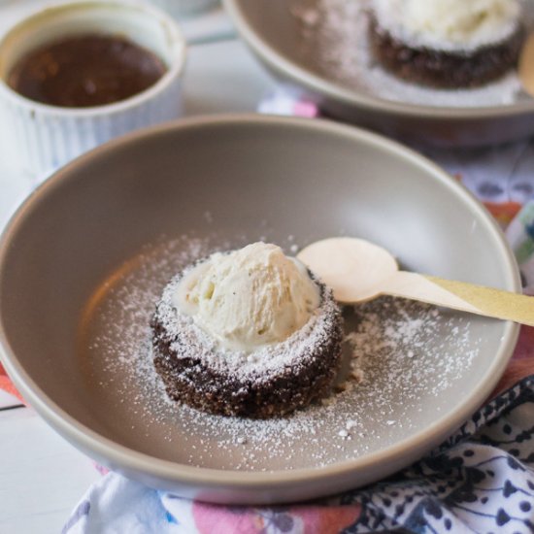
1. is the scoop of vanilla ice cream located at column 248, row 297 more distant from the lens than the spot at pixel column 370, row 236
No.
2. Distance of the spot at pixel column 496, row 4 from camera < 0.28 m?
No.
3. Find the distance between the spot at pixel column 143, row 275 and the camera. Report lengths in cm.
~51.9 cm.
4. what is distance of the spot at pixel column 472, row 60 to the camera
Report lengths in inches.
~24.3 in.
